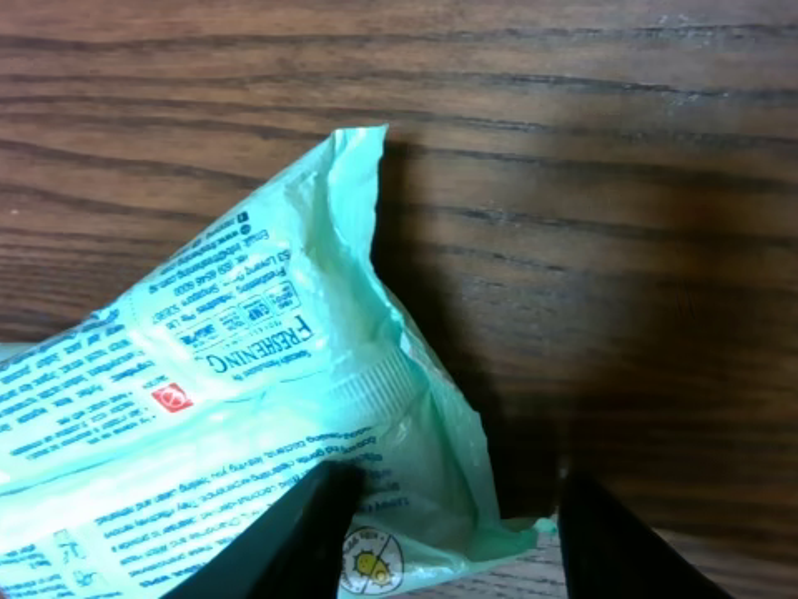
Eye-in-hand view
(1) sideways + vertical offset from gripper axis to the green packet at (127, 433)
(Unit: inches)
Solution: The move is 2.4 inches left and 0.3 inches up.
